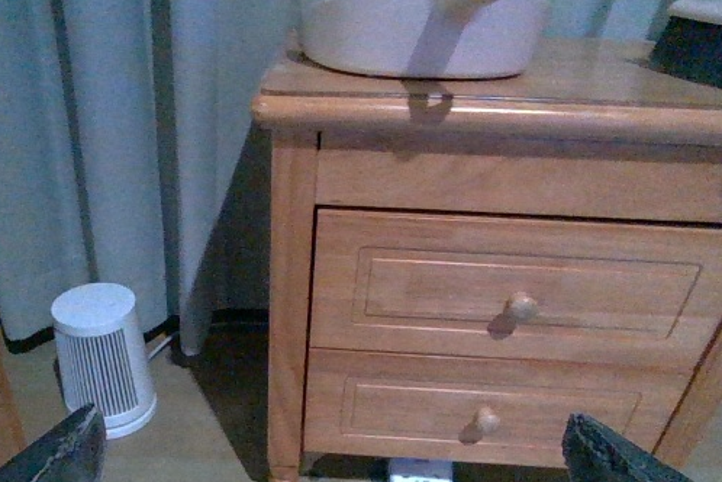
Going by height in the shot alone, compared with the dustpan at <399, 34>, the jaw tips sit lower.
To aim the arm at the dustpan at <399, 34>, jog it 8.4 centimeters right and 3.0 centimeters up.
